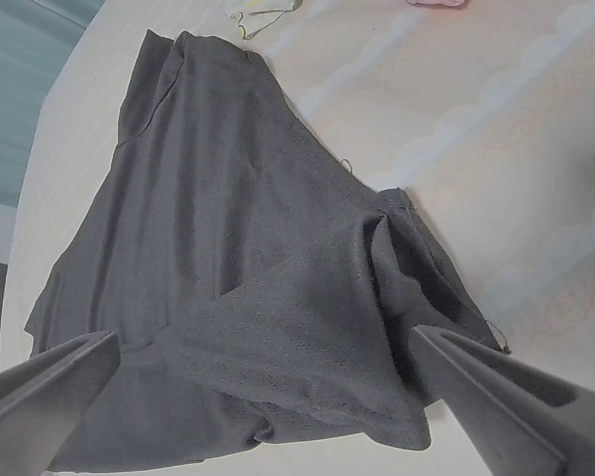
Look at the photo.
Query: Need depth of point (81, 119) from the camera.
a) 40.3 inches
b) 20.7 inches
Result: b
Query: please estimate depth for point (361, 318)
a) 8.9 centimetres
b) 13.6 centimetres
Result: b
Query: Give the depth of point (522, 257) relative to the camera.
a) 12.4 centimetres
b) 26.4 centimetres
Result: a
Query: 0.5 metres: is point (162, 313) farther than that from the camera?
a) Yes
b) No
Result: b
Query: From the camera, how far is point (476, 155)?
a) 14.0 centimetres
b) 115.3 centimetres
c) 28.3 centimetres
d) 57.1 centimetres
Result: a
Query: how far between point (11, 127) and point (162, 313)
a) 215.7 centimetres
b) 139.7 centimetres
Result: a
